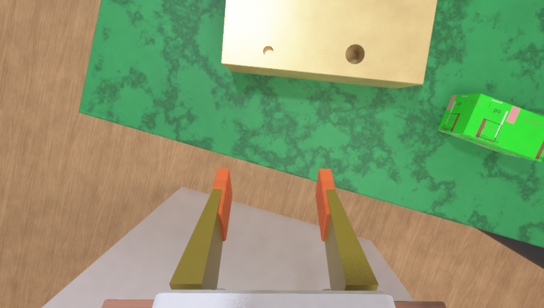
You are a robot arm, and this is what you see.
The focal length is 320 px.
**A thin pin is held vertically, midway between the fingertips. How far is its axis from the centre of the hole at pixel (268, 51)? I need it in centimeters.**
9.2 cm

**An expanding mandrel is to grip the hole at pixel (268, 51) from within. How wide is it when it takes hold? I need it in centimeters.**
1.0 cm

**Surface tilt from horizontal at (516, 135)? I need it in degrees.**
0 deg

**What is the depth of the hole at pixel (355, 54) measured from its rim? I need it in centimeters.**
3.0 cm

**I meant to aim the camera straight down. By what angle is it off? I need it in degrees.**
8 deg

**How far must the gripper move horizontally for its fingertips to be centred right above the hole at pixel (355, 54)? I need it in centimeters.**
11.8 cm

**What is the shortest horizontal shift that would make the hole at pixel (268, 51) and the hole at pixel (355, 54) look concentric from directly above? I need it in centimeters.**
8.3 cm

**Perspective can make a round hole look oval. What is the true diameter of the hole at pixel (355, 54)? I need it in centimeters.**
1.8 cm

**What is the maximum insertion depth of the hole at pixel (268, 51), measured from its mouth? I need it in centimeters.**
0.8 cm

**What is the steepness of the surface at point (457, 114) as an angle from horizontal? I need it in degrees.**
90 deg

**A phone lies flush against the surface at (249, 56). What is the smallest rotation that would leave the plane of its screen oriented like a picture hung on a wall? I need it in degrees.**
90 deg

